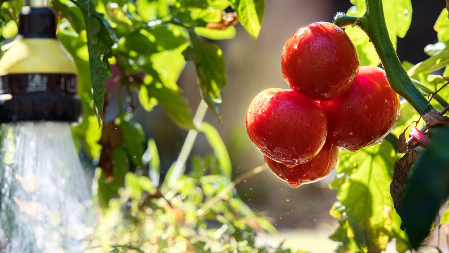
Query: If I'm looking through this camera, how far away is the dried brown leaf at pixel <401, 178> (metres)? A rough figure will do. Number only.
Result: 0.38
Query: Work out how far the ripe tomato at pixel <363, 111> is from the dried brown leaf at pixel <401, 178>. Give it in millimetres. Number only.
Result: 59
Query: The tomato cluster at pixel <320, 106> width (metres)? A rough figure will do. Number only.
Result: 0.10
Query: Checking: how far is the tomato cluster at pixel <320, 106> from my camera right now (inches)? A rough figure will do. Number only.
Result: 17
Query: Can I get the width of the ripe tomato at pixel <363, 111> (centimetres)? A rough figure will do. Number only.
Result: 6
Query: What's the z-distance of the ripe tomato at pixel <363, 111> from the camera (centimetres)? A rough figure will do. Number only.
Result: 42
